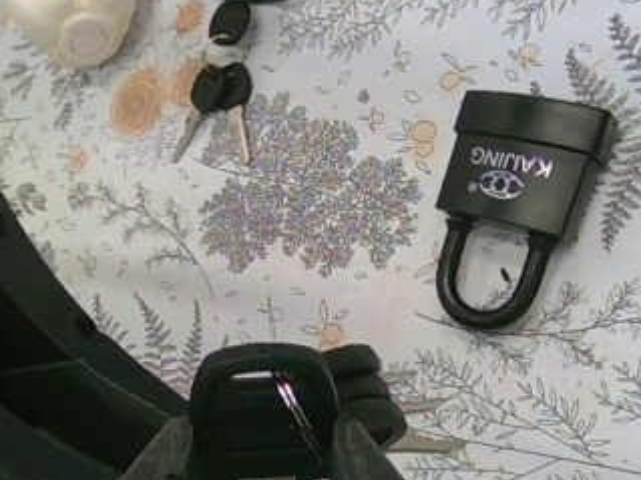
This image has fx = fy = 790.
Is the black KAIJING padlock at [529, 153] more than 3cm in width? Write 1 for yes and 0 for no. 1
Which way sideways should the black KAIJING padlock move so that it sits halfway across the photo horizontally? left
